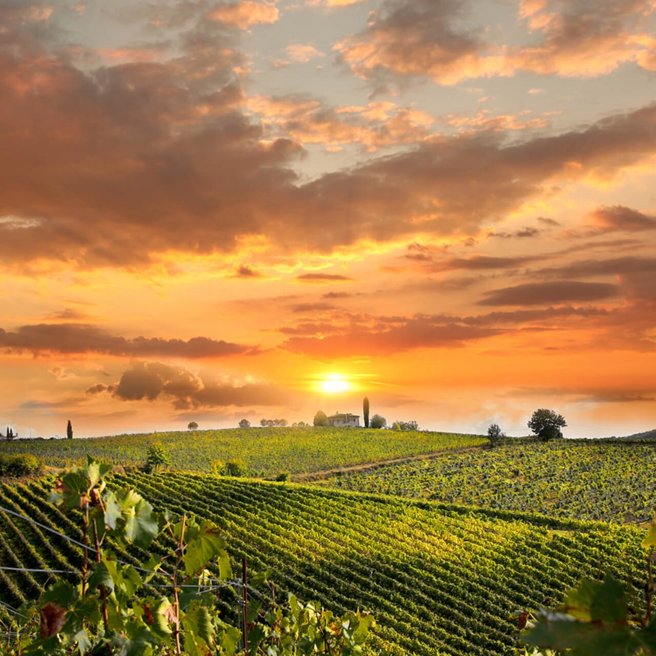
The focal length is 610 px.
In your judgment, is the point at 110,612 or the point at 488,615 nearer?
the point at 110,612

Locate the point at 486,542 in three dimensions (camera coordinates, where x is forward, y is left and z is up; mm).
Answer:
(30125, -7857, -10649)

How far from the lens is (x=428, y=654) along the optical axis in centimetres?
1886

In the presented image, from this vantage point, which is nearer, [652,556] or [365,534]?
[652,556]

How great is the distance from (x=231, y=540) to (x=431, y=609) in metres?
12.7

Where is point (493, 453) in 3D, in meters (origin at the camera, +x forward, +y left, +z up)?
(65.44, -17.84, -13.54)

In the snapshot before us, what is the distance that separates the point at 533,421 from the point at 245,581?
7715 cm

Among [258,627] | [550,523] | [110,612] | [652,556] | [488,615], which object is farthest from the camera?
[550,523]

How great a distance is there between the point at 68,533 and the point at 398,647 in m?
24.9

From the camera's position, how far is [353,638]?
3043 millimetres

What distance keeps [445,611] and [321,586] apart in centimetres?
522

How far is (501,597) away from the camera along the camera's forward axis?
2286cm

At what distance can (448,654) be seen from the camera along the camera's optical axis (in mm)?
18844

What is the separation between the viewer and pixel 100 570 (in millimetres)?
1819

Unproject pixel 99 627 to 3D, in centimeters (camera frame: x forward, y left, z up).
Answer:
(221, 83, -109)

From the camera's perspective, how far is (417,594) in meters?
23.4

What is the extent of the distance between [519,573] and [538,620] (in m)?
27.8

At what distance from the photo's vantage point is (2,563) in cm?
2973

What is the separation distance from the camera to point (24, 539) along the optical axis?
33.0 meters

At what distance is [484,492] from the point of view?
45.6 meters

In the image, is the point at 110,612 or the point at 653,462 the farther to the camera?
the point at 653,462

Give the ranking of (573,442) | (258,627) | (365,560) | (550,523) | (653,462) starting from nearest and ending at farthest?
(258,627)
(365,560)
(550,523)
(653,462)
(573,442)

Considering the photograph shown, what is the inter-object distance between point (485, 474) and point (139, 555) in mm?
32040
